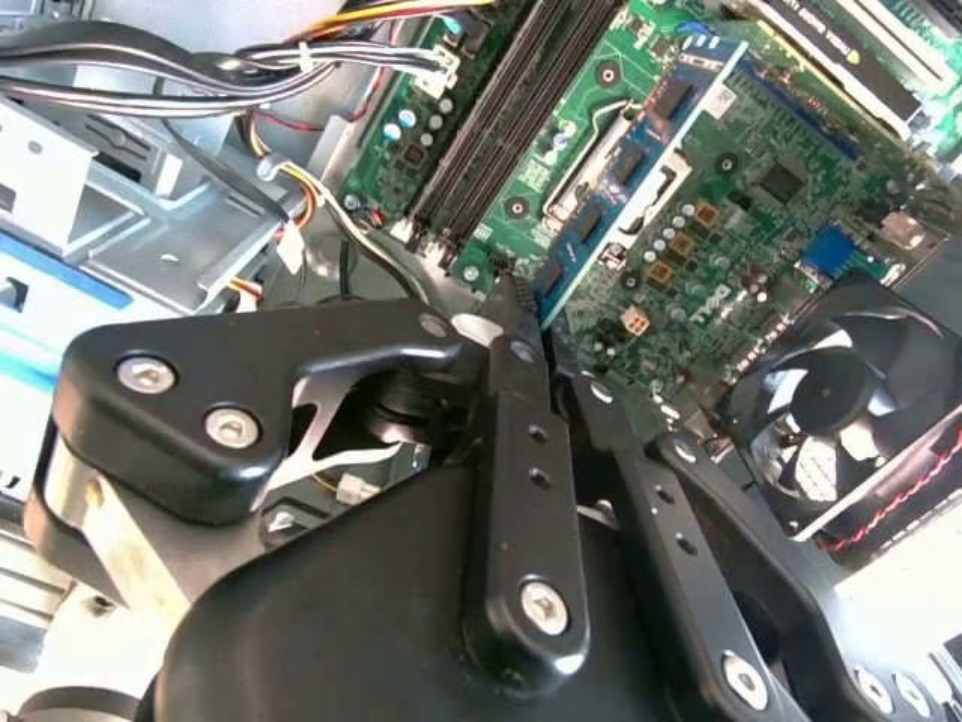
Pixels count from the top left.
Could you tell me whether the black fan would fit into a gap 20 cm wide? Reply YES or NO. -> YES
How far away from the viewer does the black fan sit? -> 23.7 cm
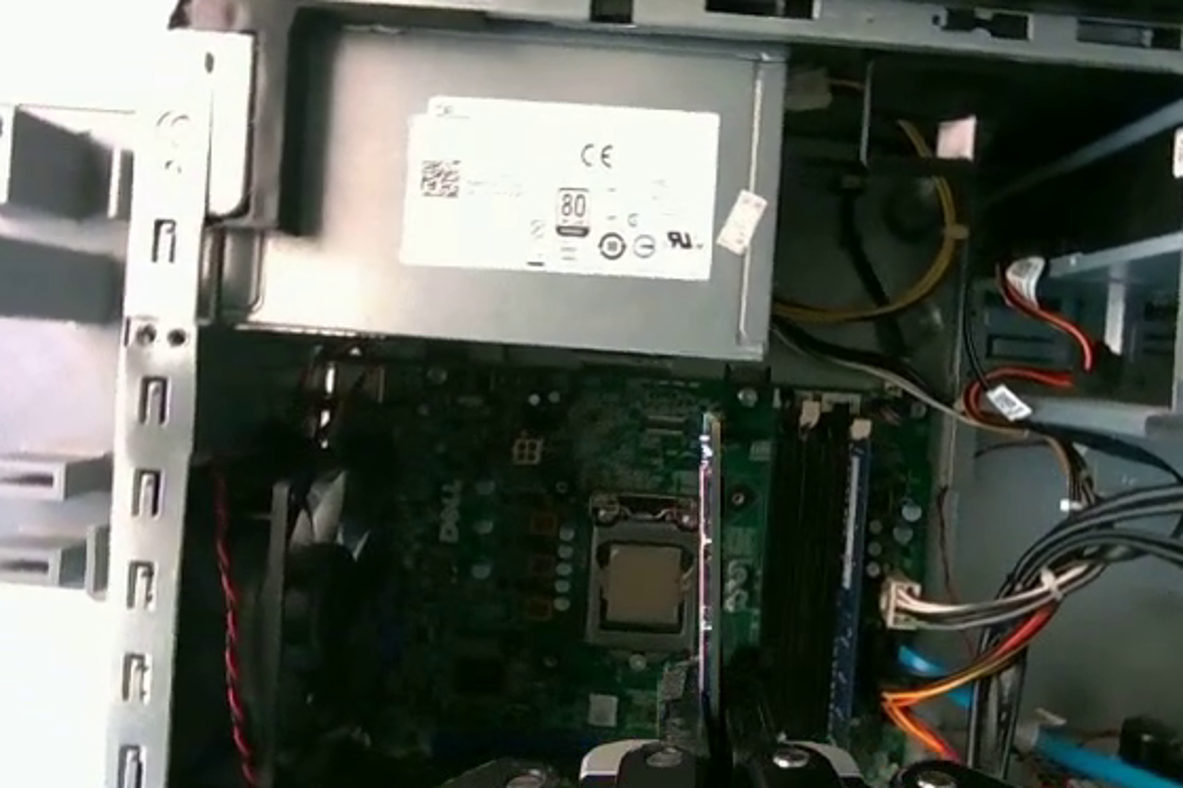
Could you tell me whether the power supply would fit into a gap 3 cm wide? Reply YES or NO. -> NO
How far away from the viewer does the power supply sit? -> 21.2 cm
